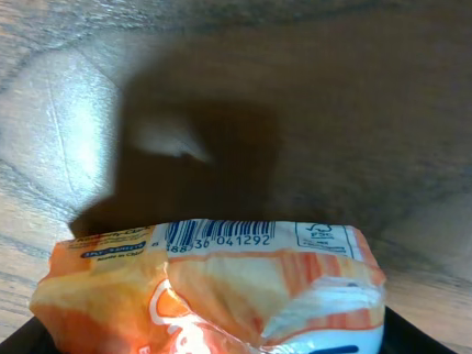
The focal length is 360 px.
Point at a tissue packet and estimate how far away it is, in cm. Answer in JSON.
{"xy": [209, 299], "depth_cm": 6.4}
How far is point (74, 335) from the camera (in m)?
0.07
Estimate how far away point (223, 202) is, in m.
0.09
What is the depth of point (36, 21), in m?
0.07
